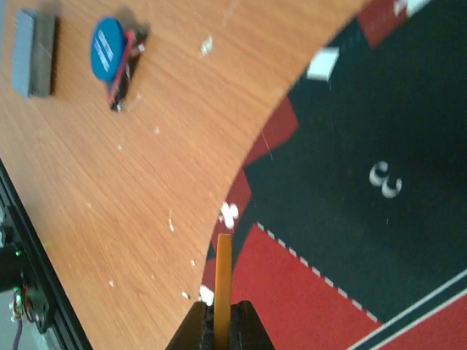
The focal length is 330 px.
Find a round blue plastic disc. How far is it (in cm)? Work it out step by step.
Location: (109, 40)
Edge pixels: (99, 77), (114, 18)
Size in pixels = √((114 − 99)² + (77 − 18)²) = 61 px
True size ≈ 4.6 cm
Distance from the camera = focal length × true size ÷ size in pixels = 330 × 4.6 ÷ 61 = 24.9 cm
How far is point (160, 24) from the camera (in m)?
0.231
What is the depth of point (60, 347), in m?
0.415
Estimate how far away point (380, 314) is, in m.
0.142
